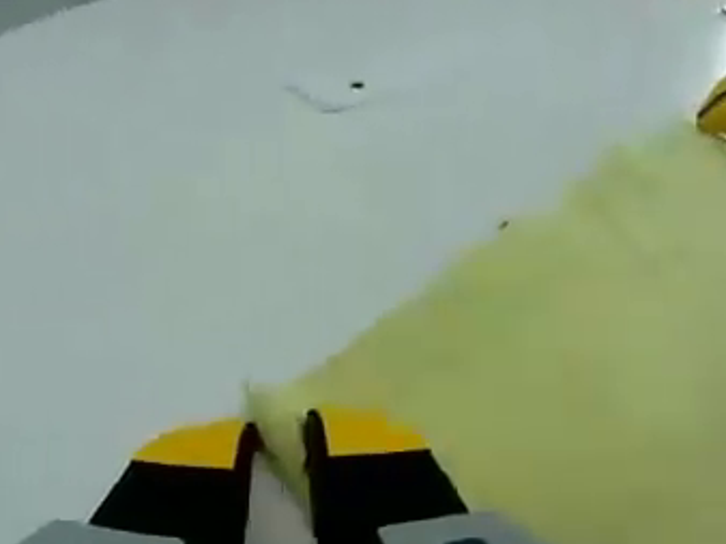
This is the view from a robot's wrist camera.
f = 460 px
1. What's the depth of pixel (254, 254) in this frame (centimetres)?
Estimated at 17.9 cm.
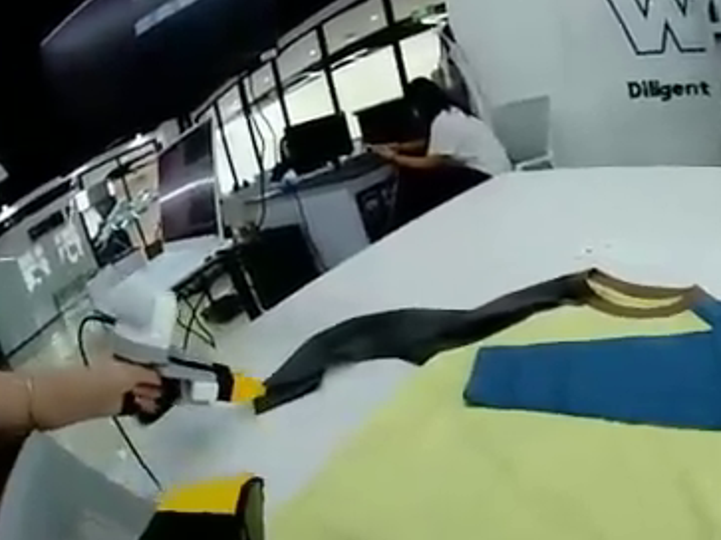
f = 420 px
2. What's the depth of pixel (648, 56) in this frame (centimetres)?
Estimated at 187.5 cm.
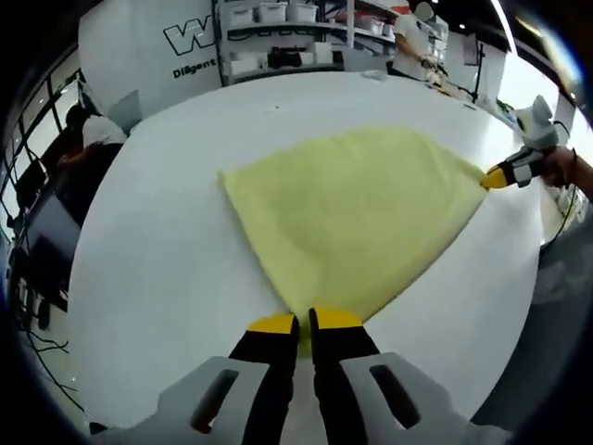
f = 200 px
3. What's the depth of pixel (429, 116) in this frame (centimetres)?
Estimated at 41.3 cm.
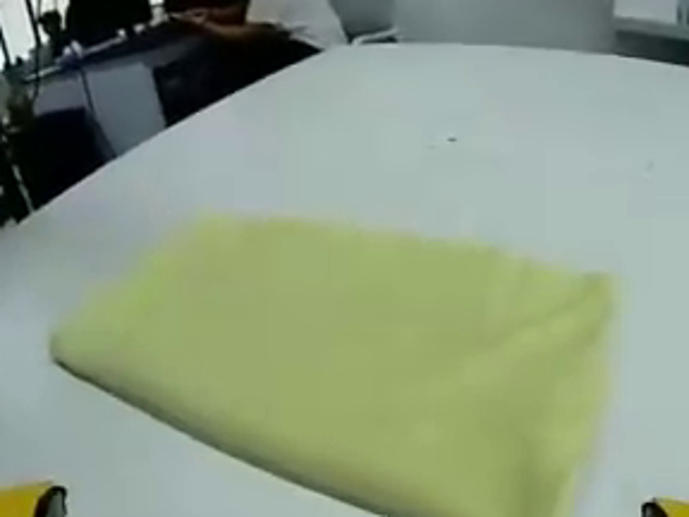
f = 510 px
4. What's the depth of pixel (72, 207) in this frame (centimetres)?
Estimated at 57.6 cm.
